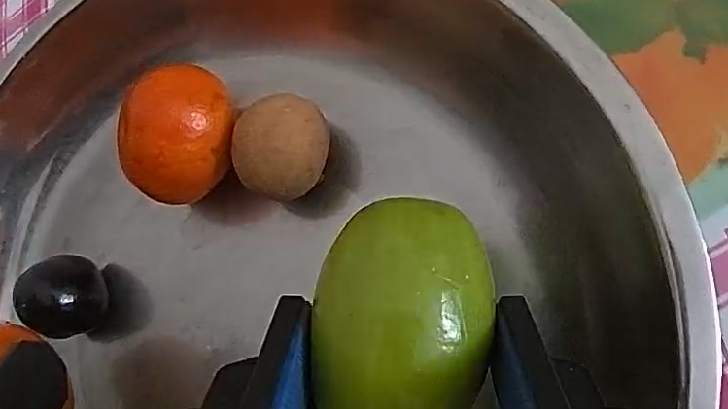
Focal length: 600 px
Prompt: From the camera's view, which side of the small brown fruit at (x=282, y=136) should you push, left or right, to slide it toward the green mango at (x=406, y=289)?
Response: left

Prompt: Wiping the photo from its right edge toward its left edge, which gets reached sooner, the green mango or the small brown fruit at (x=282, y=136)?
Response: the green mango

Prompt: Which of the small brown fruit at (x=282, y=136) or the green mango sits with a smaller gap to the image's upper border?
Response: the small brown fruit

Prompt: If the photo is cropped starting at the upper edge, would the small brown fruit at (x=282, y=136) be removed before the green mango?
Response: yes

